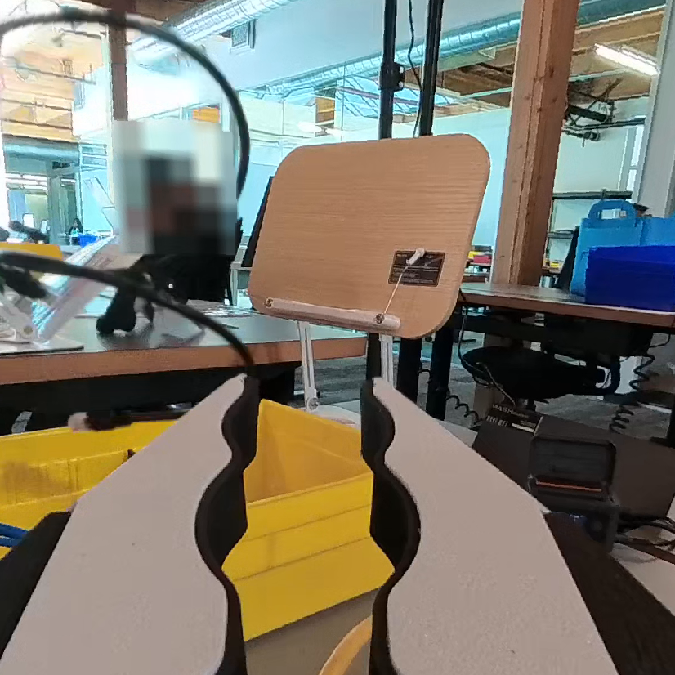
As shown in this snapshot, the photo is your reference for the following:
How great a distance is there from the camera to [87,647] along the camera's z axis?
0.069 meters

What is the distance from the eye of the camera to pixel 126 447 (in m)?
0.530

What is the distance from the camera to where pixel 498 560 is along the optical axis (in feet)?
0.274

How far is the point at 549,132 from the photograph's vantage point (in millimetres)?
3213

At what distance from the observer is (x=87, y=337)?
0.905 m

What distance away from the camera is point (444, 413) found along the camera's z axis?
2.933 metres

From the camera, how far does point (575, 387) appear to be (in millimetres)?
2719
